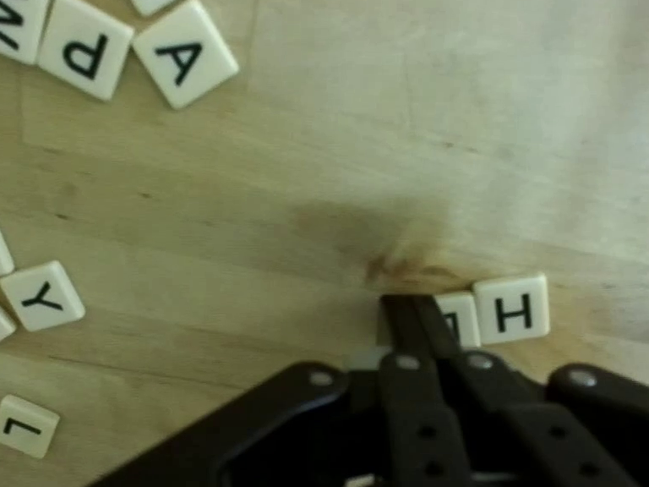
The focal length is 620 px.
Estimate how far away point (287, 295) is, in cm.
17.6
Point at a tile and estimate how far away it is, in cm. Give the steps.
Location: (183, 52)
Edges: (151, 75), (219, 33)
Size in the image = √((219 - 151)² + (75 - 33)²) = 80 px
Physical size ≈ 1.9 cm
Distance = focal length × physical size / size in the image = 620 × 1.9 / 80 = 14.7 cm
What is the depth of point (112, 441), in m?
0.207
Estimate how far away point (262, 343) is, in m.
0.184
